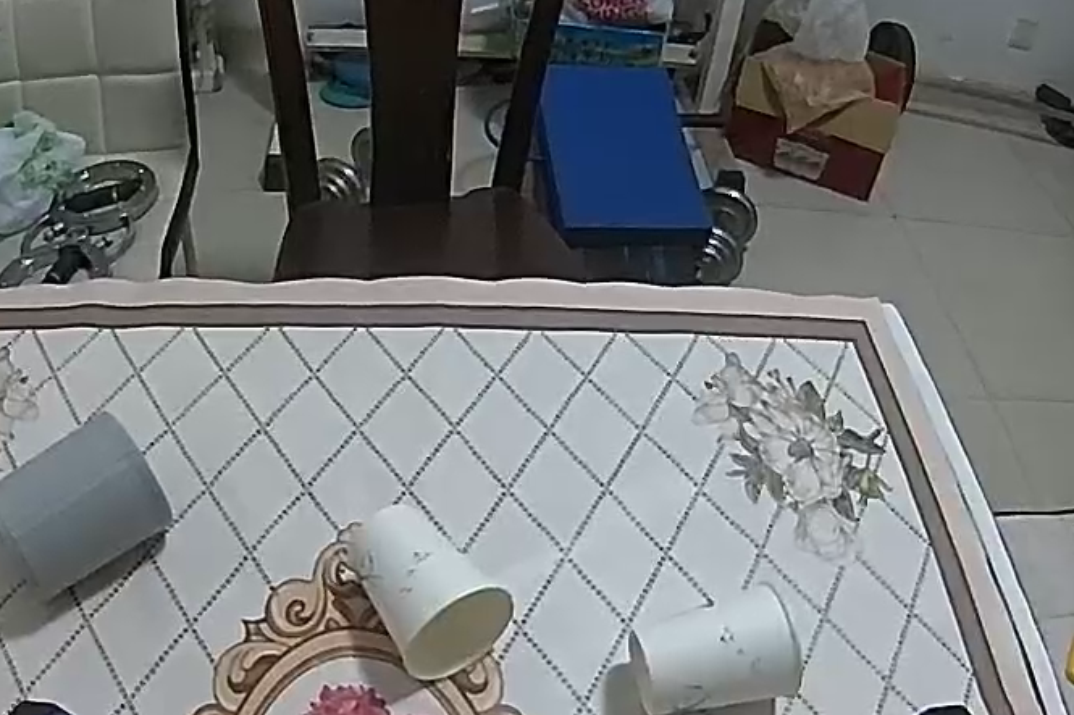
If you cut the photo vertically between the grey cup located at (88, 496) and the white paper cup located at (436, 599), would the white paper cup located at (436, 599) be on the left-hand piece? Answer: no
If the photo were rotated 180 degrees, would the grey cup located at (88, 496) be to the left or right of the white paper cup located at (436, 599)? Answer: right
